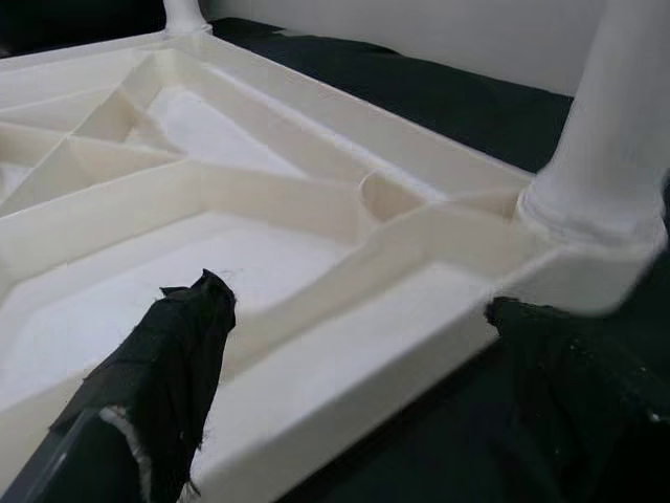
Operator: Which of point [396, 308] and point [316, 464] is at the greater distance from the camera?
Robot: point [396, 308]
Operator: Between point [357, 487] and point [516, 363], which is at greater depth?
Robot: point [357, 487]
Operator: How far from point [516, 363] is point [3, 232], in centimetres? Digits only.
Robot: 23.0
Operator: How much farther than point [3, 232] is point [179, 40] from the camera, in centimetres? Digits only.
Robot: 24.6
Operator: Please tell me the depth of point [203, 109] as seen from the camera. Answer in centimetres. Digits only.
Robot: 38.7
